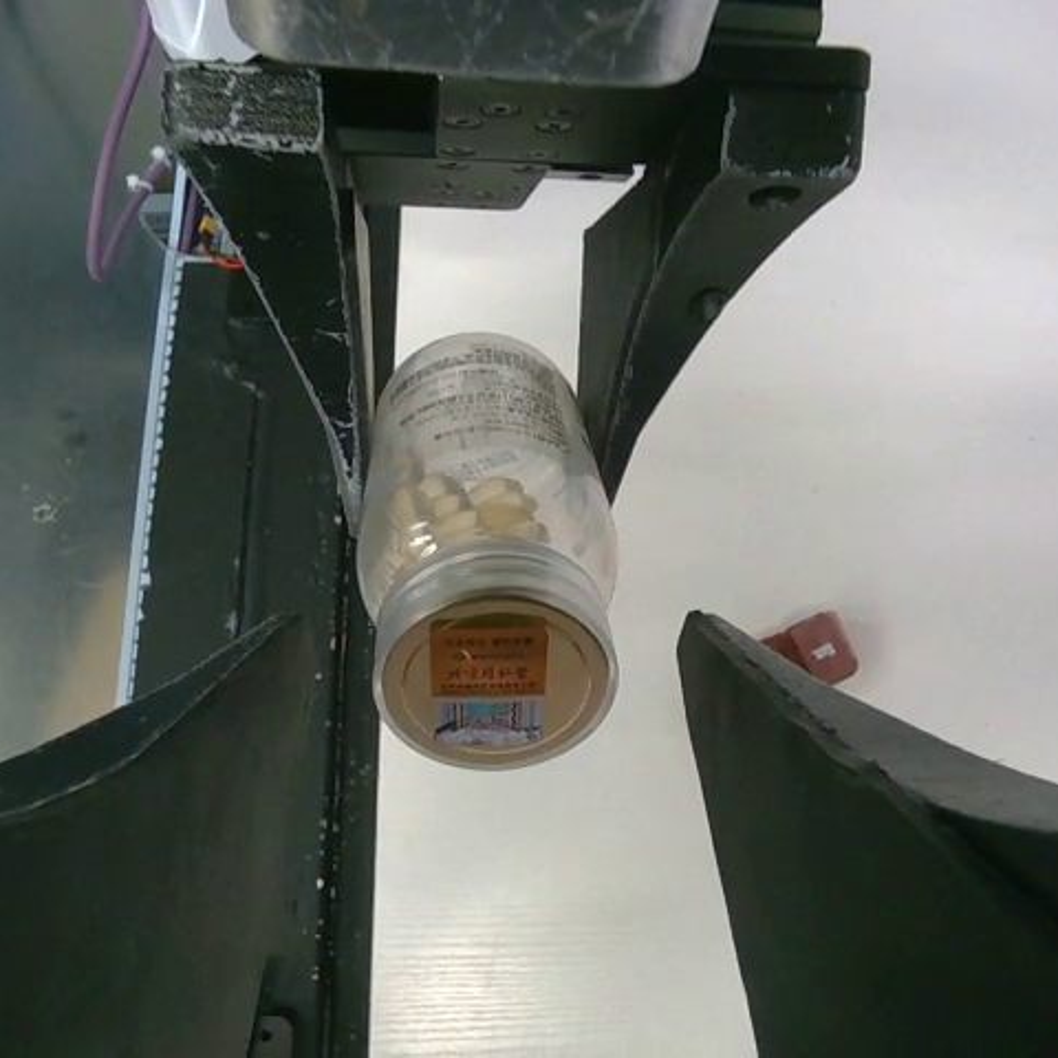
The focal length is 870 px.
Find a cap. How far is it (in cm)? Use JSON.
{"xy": [497, 673], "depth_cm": 14.2}
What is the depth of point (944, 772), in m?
0.08
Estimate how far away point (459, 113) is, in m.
0.15
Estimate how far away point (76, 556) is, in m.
0.53
